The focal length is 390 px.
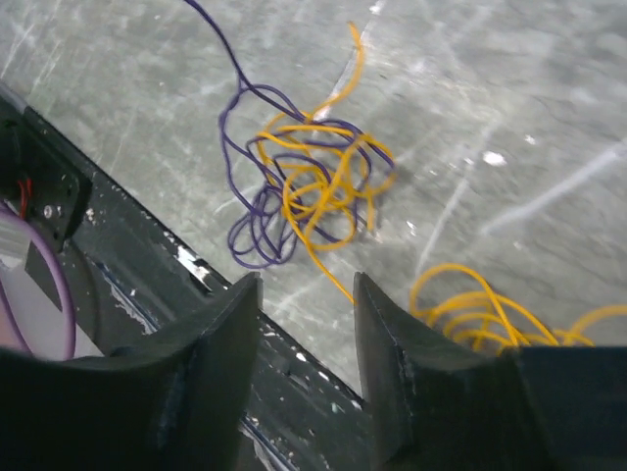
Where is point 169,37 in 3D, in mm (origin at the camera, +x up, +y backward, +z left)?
(129, -251, 100)

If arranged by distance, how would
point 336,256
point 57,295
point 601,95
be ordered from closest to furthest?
point 601,95 < point 336,256 < point 57,295

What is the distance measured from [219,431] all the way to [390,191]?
5.24 inches

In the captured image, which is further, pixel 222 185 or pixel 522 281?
pixel 222 185

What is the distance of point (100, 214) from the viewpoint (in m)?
0.292

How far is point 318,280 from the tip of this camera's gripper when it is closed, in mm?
59

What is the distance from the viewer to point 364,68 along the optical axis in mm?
190

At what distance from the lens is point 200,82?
0.241m

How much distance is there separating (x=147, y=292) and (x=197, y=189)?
0.085m

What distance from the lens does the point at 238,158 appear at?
0.752ft

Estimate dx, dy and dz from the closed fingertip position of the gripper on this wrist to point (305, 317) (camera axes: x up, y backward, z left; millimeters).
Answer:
(-28, -64, 4)

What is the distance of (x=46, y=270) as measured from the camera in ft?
1.062

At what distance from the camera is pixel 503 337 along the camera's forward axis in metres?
0.166

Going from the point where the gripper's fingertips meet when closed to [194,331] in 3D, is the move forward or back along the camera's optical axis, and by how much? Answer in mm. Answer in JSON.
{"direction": "back", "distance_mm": 62}

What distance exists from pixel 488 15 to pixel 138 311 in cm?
27.2

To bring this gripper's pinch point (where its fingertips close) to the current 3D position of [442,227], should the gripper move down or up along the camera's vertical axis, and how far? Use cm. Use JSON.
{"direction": "up", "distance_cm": 2.1}

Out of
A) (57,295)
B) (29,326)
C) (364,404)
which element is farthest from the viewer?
(29,326)

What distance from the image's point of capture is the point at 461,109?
170mm

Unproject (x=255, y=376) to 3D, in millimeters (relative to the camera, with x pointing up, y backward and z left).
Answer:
(-85, -230, 40)

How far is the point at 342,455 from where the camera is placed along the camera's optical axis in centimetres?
20.5

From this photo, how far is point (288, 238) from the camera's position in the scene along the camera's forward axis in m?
0.215

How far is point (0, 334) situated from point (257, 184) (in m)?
0.329

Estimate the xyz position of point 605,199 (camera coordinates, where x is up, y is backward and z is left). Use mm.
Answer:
(13, -147, -110)

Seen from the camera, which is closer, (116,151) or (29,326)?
(116,151)

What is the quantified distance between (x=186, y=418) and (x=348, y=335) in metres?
0.144

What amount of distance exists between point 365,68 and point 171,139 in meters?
0.139

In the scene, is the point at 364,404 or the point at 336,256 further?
the point at 336,256
